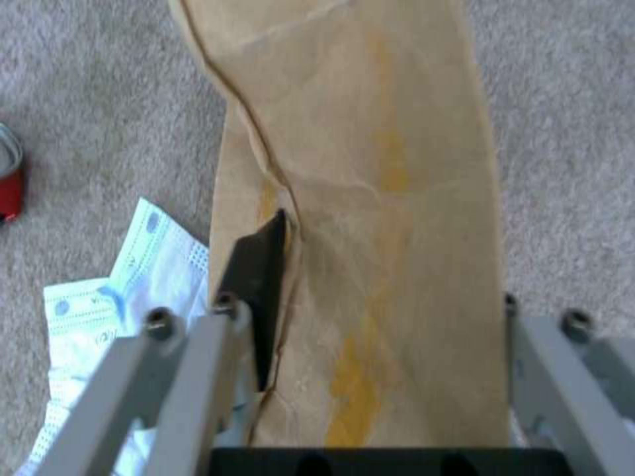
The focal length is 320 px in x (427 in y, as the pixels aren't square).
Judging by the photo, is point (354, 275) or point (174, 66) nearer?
point (354, 275)

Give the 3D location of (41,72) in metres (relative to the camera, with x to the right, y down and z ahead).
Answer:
(-0.153, -0.069, 0.177)

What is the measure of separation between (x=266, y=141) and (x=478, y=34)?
99 mm

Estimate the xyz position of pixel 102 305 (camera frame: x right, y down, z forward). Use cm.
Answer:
(-10.3, 2.4, 15.3)

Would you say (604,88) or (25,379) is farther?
(25,379)

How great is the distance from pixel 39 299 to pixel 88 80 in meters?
0.091

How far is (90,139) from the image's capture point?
169 mm

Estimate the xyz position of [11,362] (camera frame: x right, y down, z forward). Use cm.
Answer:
(-16.0, 4.8, 16.8)

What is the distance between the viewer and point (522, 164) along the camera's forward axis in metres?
0.134

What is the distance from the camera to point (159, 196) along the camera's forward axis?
160 millimetres

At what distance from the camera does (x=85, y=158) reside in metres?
0.169

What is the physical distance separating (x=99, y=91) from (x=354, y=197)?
0.471ft

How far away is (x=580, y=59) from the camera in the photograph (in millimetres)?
133

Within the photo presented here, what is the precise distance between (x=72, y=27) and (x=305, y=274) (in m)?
0.166

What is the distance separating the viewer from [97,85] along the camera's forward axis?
0.170 m

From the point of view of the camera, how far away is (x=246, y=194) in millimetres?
141

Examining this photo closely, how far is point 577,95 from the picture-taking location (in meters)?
0.132

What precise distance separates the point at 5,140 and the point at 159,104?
0.275 feet

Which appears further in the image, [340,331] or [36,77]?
[36,77]

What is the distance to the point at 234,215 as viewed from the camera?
14.1 cm

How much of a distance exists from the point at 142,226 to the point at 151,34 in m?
0.077
